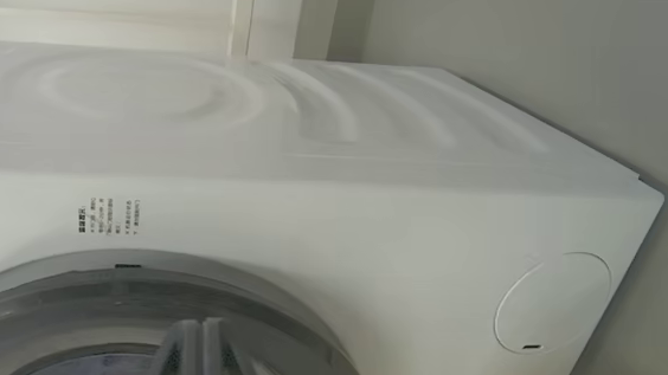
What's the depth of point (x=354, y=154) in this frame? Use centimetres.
48.4 cm
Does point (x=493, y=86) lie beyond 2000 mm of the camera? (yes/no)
no
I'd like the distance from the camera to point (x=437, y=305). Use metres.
0.526 m
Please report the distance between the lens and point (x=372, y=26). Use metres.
1.163 m
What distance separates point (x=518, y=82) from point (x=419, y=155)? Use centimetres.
30.0 cm
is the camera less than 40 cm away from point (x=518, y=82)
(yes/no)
no
